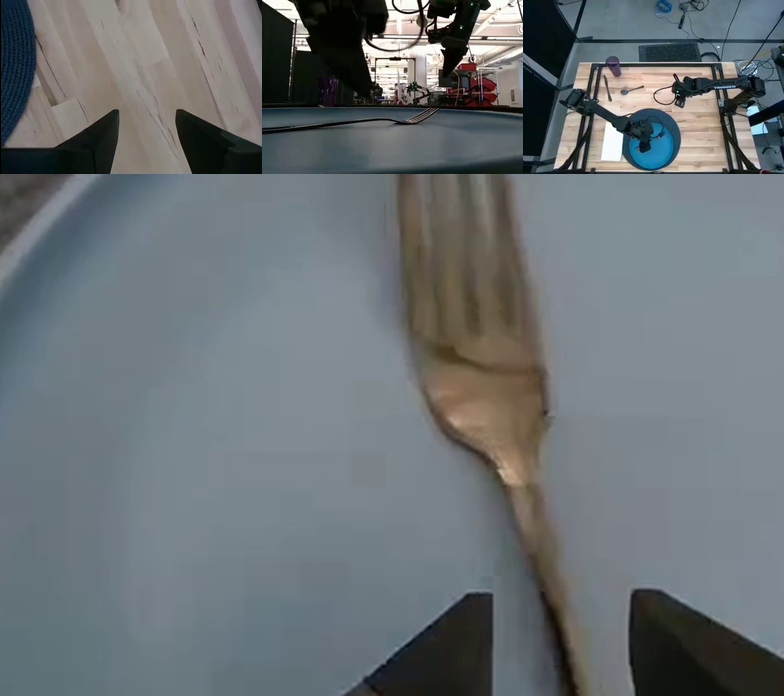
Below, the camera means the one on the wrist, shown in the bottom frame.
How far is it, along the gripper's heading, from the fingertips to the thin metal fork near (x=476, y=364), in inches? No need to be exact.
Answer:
2 inches
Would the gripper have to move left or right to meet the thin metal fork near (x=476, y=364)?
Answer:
Left
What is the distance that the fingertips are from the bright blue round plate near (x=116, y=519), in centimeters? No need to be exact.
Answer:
8 centimeters
